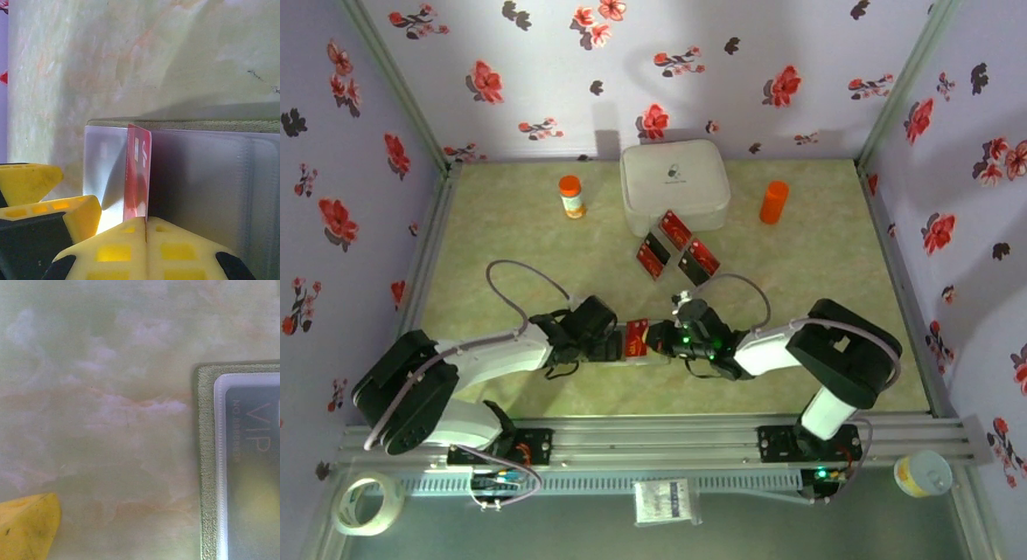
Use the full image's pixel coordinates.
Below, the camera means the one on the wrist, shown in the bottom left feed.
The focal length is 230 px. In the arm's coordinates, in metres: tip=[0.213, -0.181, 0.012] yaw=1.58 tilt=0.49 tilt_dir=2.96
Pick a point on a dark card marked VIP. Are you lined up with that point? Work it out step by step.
Dark card marked VIP: at (267, 449)
Spot straight below the gripper: (170, 489)
Offset right in the image ~ 0.042 m
Offset up in the image ~ 0.017 m
Image right, in the arm's axes = (cos(yaw), sin(yaw)) = (cos(1.58), sin(1.58)) = (-0.009, 1.000)
Image up, in the arm's axes = (-sin(yaw), cos(yaw)) = (-1.000, -0.009)
Move = offset right * image right + offset up * image up = 0.042 * (-0.009, 1.000) + 0.017 * (-1.000, -0.009) = (-0.017, 0.042) m
Goal = tip + move = (0.213, -0.181) + (-0.017, 0.042) = (0.196, -0.139) m
Length of the move = sqrt((-0.017)**2 + 0.042**2) = 0.045 m
Lined up (within 0.02 m)? 0.045 >= 0.02, so no
